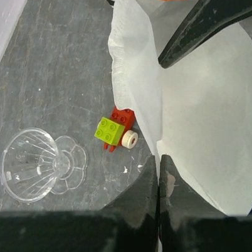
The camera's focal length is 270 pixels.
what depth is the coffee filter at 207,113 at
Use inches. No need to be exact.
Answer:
6
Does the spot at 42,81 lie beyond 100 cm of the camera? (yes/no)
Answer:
no
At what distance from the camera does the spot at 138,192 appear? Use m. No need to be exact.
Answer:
0.09
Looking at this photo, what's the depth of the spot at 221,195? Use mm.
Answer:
140
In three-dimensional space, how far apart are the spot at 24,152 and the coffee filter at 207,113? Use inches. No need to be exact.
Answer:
14
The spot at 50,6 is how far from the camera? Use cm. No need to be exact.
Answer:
55
